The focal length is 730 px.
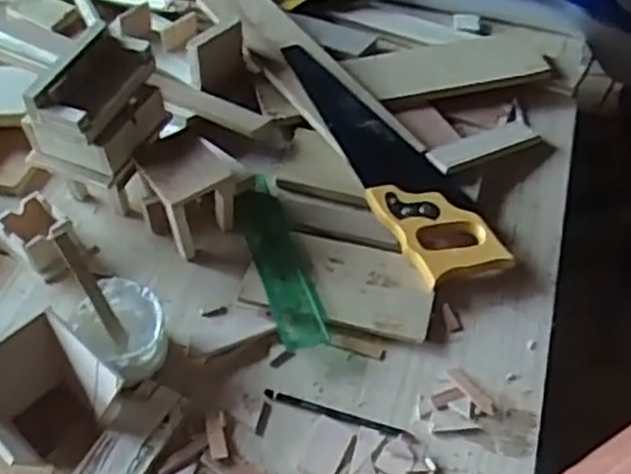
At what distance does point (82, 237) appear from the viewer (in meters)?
0.845

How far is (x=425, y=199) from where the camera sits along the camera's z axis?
0.808 m

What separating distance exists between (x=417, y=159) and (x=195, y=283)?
295 mm

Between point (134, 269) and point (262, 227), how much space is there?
0.152 metres

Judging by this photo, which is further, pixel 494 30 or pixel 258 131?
pixel 494 30

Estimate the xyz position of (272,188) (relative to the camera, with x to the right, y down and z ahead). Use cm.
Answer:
(-5.1, -5.7, 86.6)

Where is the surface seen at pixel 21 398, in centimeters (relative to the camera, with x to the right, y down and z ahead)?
(-27.2, 14.9, 65.8)

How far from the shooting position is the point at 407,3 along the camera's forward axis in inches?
44.88

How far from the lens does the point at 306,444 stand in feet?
2.130

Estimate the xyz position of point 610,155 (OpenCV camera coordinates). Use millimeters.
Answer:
(745, -205, 1890)

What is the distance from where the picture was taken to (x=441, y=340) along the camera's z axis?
0.721m

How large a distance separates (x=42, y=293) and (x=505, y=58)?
668 mm

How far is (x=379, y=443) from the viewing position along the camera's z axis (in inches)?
25.57

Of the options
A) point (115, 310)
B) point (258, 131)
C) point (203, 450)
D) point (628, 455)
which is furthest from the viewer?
point (258, 131)

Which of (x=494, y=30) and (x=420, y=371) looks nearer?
(x=420, y=371)

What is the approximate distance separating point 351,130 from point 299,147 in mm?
68

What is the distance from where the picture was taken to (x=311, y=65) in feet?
3.167

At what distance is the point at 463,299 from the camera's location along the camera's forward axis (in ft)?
2.487

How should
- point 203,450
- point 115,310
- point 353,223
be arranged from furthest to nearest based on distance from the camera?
1. point 353,223
2. point 115,310
3. point 203,450

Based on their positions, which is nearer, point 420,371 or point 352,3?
point 420,371

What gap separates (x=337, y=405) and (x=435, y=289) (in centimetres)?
16.5

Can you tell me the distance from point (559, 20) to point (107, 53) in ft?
2.222

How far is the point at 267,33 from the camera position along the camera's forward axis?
100.7 centimetres
